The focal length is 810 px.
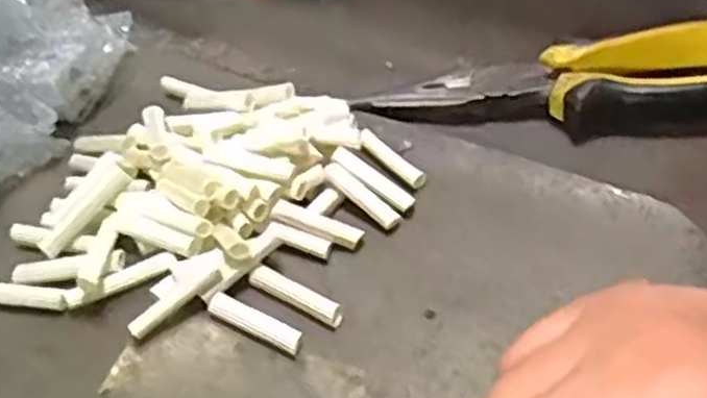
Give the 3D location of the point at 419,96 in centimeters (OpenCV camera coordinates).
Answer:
(2.9, -4.5, 35.8)

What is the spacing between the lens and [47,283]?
12.48 inches

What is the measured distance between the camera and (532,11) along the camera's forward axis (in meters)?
0.416

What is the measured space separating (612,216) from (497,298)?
0.191 ft

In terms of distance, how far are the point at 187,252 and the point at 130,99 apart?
0.398 feet

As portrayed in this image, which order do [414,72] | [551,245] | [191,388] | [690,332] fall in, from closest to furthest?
[690,332], [191,388], [551,245], [414,72]

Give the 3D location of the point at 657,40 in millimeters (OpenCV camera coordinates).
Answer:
(133, -70, 350)

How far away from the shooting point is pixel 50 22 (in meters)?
0.374

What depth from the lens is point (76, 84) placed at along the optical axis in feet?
1.231

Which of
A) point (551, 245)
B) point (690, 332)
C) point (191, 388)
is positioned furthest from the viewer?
point (551, 245)

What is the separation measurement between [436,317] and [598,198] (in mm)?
82

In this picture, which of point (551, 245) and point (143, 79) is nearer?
point (551, 245)

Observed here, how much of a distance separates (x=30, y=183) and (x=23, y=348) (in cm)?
8.4

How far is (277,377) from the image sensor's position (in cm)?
28.0

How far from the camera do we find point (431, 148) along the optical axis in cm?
34.4

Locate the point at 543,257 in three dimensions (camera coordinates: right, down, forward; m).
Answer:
(0.072, 0.022, 0.304)

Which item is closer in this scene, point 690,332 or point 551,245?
point 690,332

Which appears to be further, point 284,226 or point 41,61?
point 41,61

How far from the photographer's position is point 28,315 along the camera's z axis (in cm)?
31.5

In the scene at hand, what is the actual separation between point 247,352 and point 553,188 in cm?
13.6

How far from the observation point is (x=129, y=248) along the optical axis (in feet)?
1.054

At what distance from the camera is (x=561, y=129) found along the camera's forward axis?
345 millimetres
